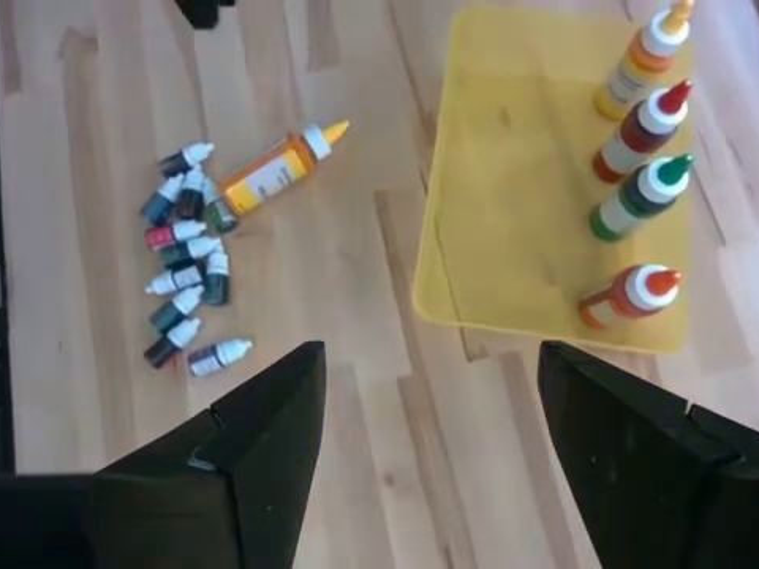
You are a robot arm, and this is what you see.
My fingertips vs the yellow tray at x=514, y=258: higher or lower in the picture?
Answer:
lower
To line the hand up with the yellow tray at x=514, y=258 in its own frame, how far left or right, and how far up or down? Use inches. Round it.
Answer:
right 3 in; down 3 in
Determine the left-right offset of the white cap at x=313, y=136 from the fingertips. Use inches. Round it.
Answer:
left 3 in
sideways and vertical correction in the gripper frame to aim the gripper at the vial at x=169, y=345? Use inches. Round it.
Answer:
left 7 in; down 5 in
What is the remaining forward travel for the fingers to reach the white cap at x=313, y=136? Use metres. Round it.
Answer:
approximately 0.34 m
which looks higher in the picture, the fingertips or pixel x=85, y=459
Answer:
the fingertips
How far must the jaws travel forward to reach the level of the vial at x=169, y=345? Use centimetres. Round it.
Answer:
approximately 26 cm
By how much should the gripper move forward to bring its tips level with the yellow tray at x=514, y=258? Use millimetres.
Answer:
approximately 306 mm
